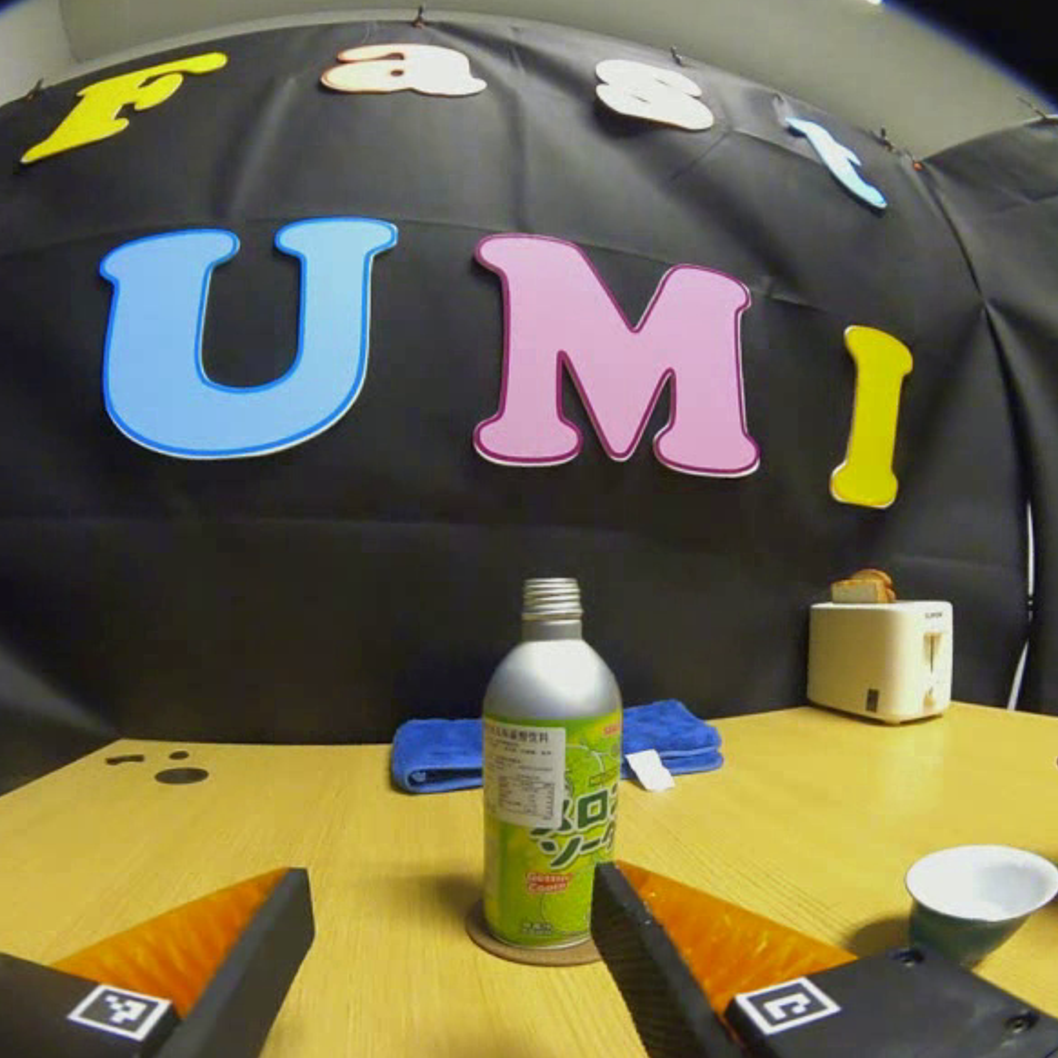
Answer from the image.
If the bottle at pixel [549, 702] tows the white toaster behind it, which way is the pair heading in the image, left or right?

Left.

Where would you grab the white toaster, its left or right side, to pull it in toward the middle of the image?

Left.

